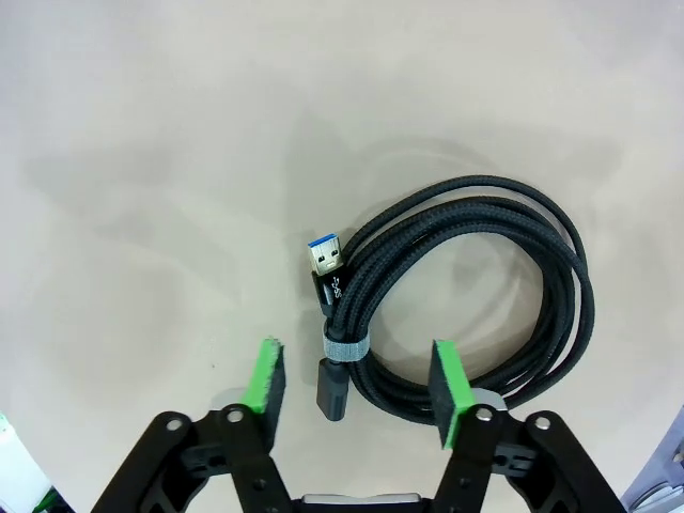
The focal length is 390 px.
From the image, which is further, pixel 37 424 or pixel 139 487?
pixel 37 424

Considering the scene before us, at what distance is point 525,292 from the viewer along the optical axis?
0.565 feet

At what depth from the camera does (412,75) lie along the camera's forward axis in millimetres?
134

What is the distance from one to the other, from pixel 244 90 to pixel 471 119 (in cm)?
9.0

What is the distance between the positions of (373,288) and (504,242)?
0.064 m

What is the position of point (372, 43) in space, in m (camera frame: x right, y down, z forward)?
(0.011, -0.084, 0.129)

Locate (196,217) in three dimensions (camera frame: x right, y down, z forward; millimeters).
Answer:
(-64, -21, 158)

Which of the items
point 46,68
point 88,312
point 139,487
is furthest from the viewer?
point 88,312

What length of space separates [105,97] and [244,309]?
0.118 meters

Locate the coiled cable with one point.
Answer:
(470, 290)

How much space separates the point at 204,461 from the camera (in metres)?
0.090

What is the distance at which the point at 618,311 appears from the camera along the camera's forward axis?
17.7 cm

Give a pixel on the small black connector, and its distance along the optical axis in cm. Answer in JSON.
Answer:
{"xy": [329, 388], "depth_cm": 16.9}

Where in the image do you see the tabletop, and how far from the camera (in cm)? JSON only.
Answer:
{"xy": [161, 160], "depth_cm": 14.7}

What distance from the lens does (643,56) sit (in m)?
0.121

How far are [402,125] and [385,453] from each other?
0.186m

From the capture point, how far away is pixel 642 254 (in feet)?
0.536

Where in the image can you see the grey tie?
(344, 351)

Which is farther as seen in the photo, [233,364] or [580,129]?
[233,364]

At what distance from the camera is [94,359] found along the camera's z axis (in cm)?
19.2

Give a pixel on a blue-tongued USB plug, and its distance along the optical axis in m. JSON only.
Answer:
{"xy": [328, 253], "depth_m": 0.147}

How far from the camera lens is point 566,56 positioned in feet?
0.415
